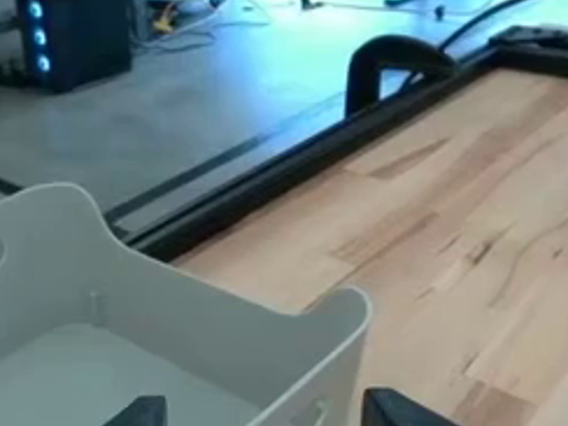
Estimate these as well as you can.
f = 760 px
Of the two, the spot at pixel (x=173, y=406) and the spot at pixel (x=503, y=189), the farther is the spot at pixel (x=503, y=189).
distance from the spot at pixel (x=403, y=17) to the spot at pixel (x=247, y=373) is roughly 161 in
The spot at pixel (x=487, y=373) and the spot at pixel (x=503, y=189) sit about 8 in from each other.
